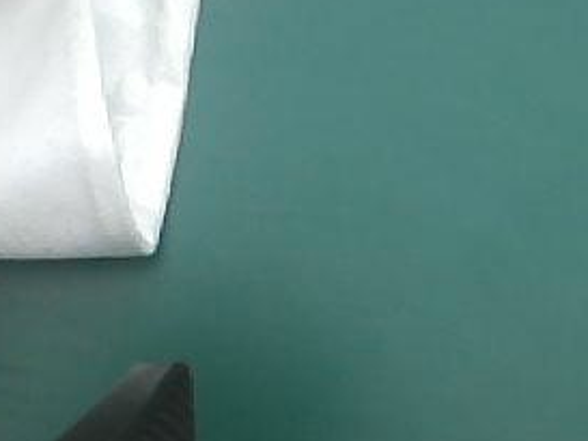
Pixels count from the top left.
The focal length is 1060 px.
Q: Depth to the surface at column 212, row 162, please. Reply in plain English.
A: Maybe 29.0 centimetres.
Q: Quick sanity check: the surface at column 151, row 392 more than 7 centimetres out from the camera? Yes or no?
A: Yes
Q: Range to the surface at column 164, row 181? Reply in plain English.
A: Somewhere near 28.4 centimetres.
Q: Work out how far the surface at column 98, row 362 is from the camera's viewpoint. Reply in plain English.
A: Looks like 28.0 centimetres.
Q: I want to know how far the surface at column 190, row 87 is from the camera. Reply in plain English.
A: Depth: 29.2 centimetres.
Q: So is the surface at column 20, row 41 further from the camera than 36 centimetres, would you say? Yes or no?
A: No
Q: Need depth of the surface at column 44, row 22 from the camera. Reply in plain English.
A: I'd say 28.7 centimetres.
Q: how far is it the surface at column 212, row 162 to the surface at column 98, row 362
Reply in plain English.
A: 6.0 centimetres
